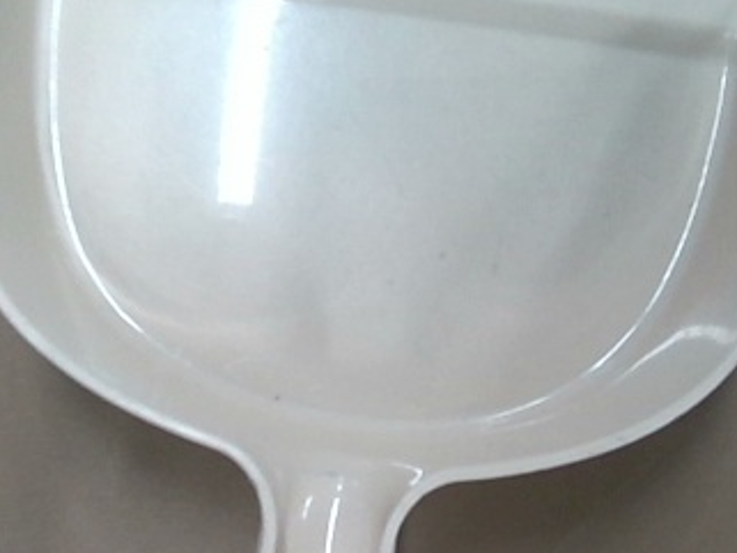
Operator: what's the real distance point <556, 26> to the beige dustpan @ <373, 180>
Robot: 76 mm
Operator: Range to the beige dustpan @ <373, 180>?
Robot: 273 mm
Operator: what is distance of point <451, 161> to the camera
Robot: 276 mm
